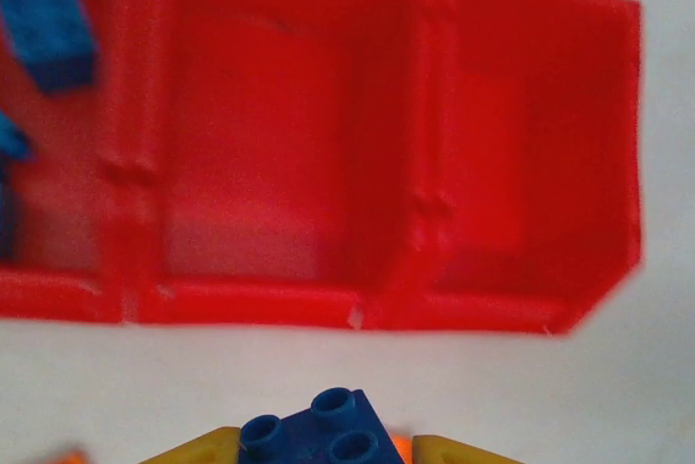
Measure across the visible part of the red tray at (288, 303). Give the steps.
True size ≈ 30.3 cm
Opposite edges: (26, 160), (636, 160)
Size in the image = 636 − 26 = 610 px
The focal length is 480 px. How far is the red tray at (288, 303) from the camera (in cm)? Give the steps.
Distance = focal length × true size ÷ size in the image = 480 × 30.3 ÷ 610 = 23.8 cm
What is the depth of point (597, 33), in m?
0.253
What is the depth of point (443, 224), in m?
0.206
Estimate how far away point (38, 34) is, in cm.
20.0
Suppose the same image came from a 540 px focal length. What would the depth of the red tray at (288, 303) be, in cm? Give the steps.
Distance = focal length × true size ÷ size in the image = 540 × 30.3 ÷ 610 = 26.8 cm
